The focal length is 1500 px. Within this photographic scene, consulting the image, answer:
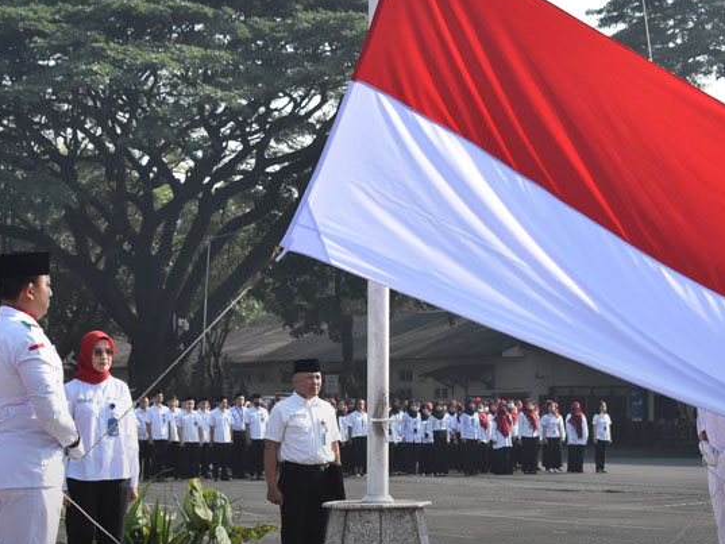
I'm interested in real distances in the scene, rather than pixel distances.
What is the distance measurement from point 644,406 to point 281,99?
57.7 ft

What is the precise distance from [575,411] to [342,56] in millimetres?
11730

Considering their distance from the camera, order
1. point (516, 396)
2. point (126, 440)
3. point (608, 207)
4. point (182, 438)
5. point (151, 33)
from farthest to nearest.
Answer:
1. point (516, 396)
2. point (151, 33)
3. point (182, 438)
4. point (126, 440)
5. point (608, 207)

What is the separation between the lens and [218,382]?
54839 millimetres

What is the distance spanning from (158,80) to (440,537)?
2572 centimetres

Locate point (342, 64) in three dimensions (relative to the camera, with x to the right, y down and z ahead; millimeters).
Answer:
(-549, -5704, 41322)

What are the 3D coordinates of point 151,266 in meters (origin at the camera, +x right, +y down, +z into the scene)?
(-6.40, -0.16, 45.95)

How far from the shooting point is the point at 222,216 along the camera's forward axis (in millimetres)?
51647

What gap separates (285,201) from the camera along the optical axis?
45.1m

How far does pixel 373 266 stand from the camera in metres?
6.30

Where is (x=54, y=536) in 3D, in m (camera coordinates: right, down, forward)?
(-1.41, 1.22, 6.92)

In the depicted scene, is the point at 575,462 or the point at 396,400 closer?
the point at 575,462

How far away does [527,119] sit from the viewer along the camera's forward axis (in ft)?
22.6

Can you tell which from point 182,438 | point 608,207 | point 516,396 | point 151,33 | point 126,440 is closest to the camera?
point 608,207

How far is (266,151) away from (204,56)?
176 inches

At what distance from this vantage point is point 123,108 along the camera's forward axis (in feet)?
137

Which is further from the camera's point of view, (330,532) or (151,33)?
(151,33)

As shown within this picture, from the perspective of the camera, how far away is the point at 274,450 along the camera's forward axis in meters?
10.6

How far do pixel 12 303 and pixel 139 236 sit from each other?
3905 cm

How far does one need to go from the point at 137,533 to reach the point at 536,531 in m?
8.73

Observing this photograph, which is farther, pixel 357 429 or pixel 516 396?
pixel 516 396

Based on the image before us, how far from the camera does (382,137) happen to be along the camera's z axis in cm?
676

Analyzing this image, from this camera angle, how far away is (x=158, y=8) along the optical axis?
41516 mm
